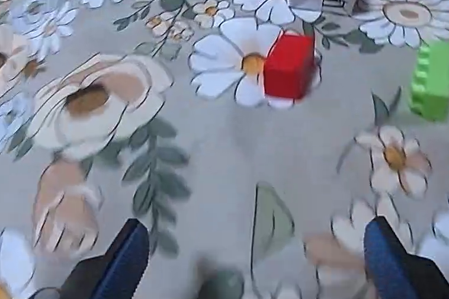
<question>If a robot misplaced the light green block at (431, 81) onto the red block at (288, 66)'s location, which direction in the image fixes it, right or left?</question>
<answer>Right.</answer>
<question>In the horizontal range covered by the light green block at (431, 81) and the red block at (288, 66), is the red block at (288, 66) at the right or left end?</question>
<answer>Left.</answer>
